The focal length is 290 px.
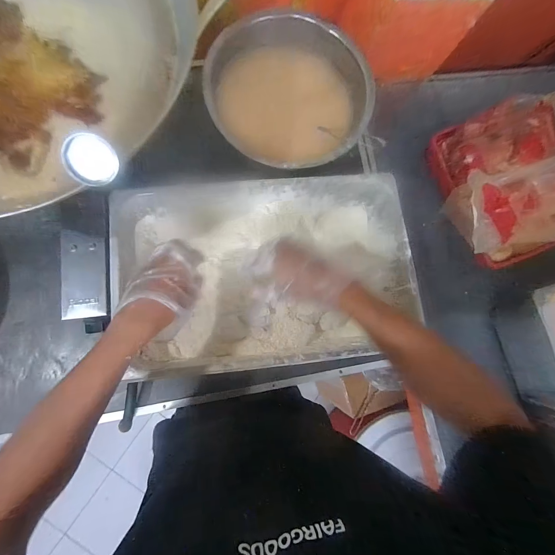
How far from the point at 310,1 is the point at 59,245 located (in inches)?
33.45

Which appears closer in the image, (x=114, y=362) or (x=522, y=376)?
(x=114, y=362)

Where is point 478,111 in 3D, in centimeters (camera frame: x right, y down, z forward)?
(44.0, -36.4, 68.6)

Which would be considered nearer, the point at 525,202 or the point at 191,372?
the point at 191,372

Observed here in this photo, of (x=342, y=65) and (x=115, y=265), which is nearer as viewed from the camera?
(x=115, y=265)

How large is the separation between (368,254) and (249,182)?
296 millimetres

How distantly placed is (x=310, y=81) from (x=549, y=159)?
52.0 centimetres

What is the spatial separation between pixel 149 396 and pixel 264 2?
0.920 m

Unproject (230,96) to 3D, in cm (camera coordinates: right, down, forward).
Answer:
(-10.0, -37.4, 59.6)

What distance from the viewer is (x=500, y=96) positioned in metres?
0.687

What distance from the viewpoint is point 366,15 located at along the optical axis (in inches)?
26.25

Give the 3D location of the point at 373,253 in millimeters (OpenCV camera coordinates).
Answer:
(197, -48, 623)

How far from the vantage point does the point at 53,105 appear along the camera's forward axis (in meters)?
0.368

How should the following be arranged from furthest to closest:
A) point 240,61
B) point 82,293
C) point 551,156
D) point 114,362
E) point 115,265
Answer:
point 551,156 > point 240,61 > point 82,293 > point 115,265 > point 114,362

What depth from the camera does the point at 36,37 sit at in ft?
1.236

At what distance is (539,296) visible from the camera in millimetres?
602

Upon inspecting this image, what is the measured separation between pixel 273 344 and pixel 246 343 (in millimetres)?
49

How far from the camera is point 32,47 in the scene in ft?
1.234

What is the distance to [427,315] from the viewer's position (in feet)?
2.602

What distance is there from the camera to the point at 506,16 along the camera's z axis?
39.46 inches

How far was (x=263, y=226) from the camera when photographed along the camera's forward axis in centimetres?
58.7

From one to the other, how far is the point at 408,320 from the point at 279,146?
0.461 metres

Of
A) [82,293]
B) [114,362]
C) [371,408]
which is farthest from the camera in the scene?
[371,408]
